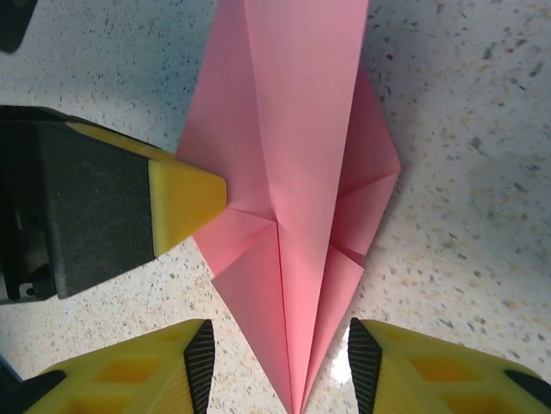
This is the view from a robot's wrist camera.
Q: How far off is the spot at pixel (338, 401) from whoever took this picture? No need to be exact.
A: Looks like 16 centimeters.
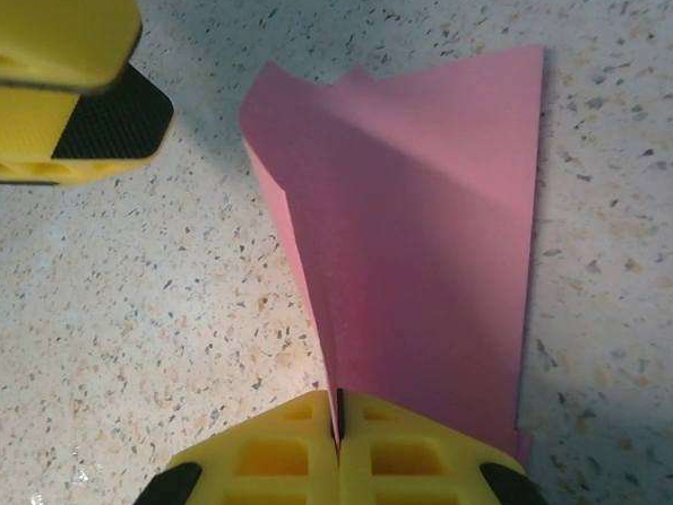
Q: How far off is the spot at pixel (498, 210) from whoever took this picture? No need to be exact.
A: Looks like 11 centimeters.
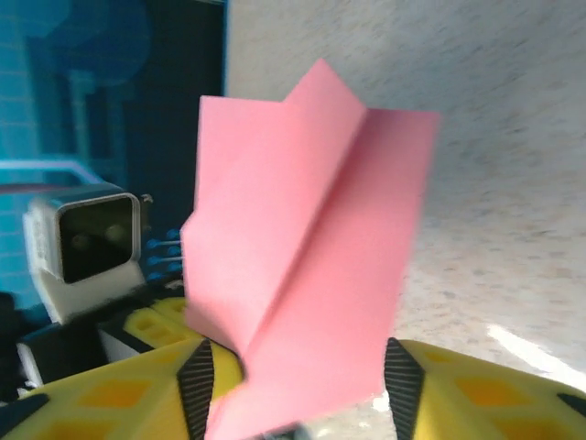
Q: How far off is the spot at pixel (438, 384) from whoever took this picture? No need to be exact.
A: Looks like 7 centimeters.
